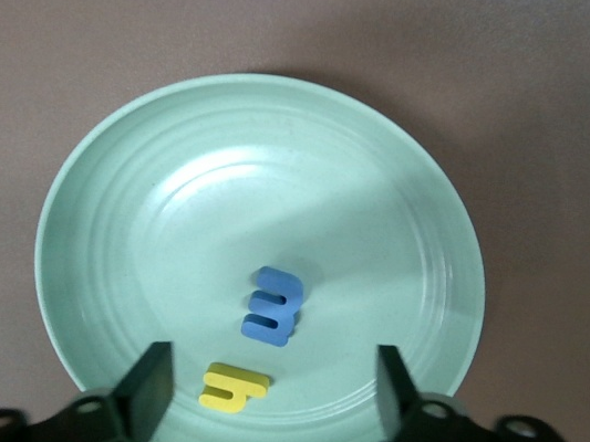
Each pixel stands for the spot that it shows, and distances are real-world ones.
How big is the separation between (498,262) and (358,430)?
11.0cm

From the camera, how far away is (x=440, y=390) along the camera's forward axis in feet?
0.650

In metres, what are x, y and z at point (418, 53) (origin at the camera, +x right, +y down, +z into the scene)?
(0.052, -0.071, 0.178)

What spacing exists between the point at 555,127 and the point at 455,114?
0.043 metres

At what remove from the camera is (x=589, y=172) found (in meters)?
0.186

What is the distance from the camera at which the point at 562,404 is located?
0.224 metres

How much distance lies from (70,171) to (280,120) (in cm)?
9.1

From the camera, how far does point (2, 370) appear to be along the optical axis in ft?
0.820

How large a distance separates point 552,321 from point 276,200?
0.149 meters

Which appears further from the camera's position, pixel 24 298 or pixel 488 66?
pixel 24 298

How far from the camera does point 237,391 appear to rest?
0.226 meters

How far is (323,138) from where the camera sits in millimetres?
183

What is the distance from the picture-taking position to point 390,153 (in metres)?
0.173

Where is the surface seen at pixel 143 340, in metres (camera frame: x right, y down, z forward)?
(-0.079, 0.063, 0.226)

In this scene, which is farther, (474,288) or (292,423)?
(292,423)

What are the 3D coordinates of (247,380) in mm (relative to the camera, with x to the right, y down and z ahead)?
(-25, 83, 225)

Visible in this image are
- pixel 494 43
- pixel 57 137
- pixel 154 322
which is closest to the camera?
pixel 494 43

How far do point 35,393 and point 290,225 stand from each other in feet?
0.610

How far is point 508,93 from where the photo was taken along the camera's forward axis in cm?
17.9

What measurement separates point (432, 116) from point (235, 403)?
17.4 cm

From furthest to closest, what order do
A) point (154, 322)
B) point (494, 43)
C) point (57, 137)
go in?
1. point (154, 322)
2. point (57, 137)
3. point (494, 43)

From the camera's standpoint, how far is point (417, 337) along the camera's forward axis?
0.676 feet
